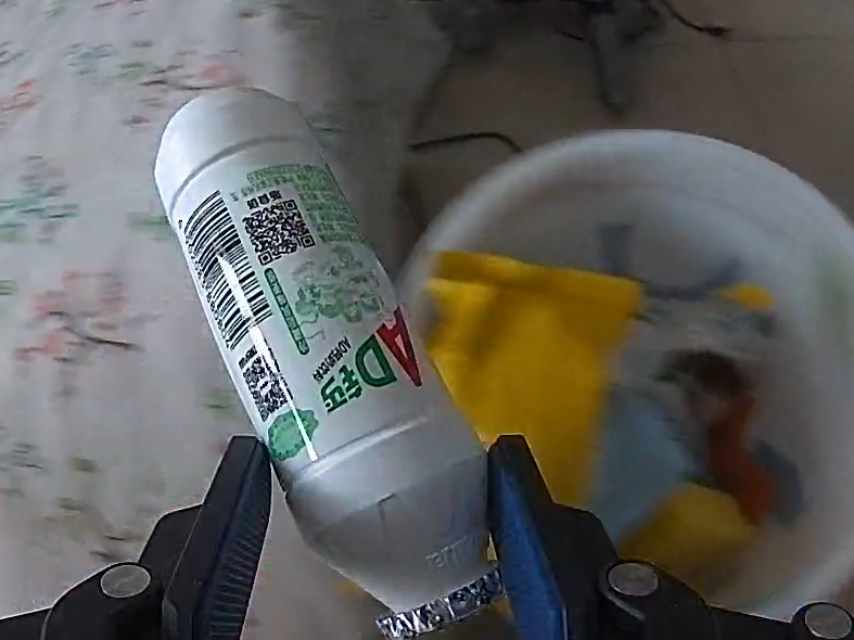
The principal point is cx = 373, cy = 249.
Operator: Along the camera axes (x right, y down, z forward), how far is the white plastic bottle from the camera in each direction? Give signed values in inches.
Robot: [-0.5, 0.3, 4.5]
